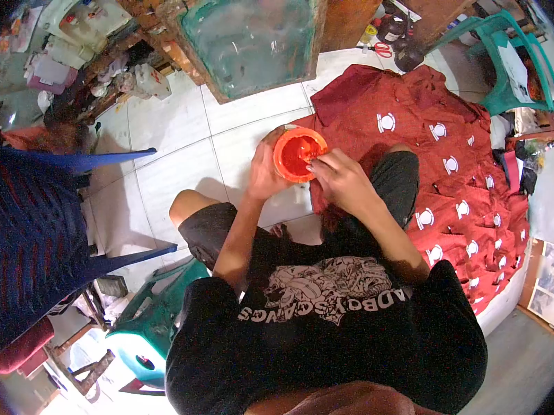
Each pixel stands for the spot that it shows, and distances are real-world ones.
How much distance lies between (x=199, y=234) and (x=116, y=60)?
80.9cm

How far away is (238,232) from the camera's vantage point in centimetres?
44.8

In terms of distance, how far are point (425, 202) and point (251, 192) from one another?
2.075 feet

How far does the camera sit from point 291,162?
17.57 inches

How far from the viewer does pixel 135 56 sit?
0.54 m

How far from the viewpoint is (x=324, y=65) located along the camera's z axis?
0.71 m

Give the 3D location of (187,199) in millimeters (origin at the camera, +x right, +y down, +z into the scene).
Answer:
(-222, -20, 495)

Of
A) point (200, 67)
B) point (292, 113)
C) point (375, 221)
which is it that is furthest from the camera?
point (292, 113)

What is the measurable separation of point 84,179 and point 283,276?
1143mm

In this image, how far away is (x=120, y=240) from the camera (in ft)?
2.68

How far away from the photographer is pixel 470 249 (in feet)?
2.05

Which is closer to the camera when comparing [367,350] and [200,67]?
[367,350]

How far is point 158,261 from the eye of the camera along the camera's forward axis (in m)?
0.82

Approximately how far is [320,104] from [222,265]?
65.1 cm

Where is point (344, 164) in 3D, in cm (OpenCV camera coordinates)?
(11.1, -7.0, 33.2)

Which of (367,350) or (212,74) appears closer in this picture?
(367,350)

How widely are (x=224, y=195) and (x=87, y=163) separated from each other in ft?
2.70

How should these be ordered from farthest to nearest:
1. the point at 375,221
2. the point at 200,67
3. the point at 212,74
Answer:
the point at 212,74
the point at 200,67
the point at 375,221

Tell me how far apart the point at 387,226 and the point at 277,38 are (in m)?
0.57

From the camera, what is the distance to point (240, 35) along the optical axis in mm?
420

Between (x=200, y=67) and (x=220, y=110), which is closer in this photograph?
(x=200, y=67)

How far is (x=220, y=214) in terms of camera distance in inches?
20.44

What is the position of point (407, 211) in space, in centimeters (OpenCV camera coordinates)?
(34.3, 1.2, 48.5)
